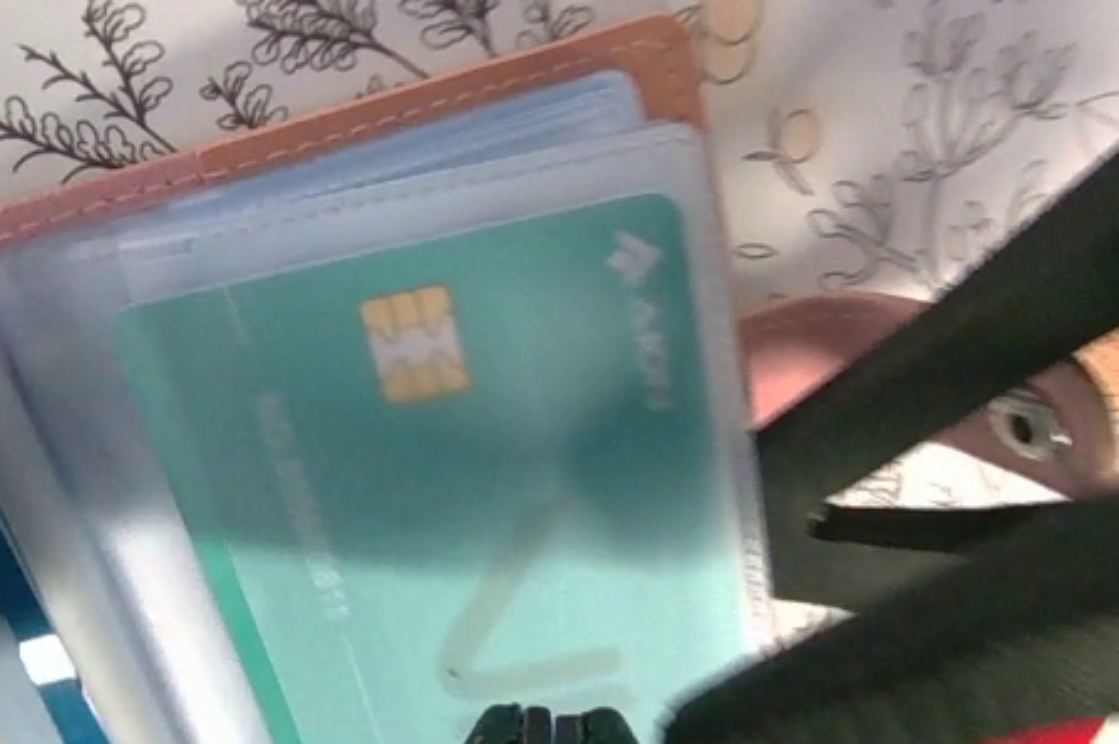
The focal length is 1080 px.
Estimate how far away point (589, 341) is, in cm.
10.1
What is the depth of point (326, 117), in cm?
11.1
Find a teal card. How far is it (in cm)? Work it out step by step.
Position in the image: (442, 442)
Opposite edges: (223, 616), (716, 424)
Size in the image = √((716 - 223)² + (616 - 424)²) = 529 px
Actual size ≈ 5.6 cm
Distance from the camera = focal length · actual size / size in the image = 1080 · 5.6 / 529 = 11.4 cm
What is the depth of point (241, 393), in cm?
10.4
